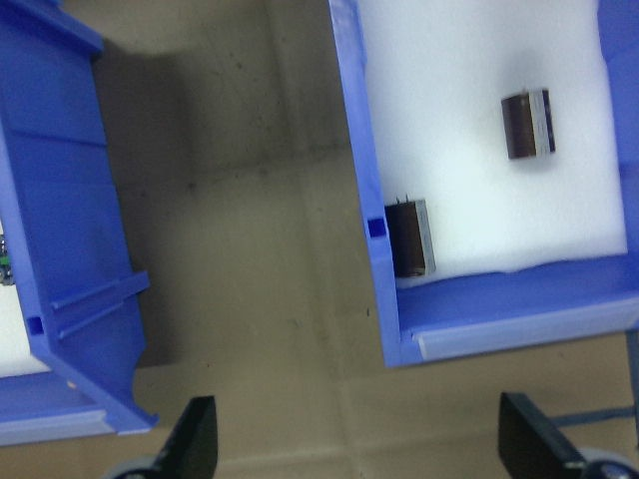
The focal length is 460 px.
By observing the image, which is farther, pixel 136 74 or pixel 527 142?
pixel 136 74

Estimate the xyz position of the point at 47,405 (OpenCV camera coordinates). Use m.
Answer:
(-0.203, 0.123, 0.339)

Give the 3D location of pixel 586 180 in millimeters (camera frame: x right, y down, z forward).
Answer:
(200, -45, 350)

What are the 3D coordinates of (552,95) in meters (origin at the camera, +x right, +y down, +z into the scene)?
(0.172, -0.108, 0.346)

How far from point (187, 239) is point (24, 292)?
5.63 inches

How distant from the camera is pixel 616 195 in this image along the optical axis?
35.0 cm

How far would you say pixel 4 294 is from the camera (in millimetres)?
383

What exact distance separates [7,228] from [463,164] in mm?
302

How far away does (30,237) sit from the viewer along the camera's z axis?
0.25 m

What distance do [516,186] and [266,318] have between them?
22.5 cm

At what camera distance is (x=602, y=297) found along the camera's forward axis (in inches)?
11.61

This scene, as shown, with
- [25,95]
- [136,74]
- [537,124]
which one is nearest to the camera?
[25,95]

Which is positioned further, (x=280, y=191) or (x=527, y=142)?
(x=280, y=191)

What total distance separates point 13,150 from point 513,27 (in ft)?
1.12

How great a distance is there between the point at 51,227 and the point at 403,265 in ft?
0.73

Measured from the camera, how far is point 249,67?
0.36 metres

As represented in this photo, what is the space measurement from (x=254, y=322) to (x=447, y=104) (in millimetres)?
232

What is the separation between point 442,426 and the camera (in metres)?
0.38

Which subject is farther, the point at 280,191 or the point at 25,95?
the point at 280,191

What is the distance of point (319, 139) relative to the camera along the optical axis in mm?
365

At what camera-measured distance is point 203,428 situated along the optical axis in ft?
0.43

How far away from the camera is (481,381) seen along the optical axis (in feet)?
1.24

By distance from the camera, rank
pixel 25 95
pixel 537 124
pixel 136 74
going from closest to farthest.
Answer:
pixel 25 95, pixel 537 124, pixel 136 74
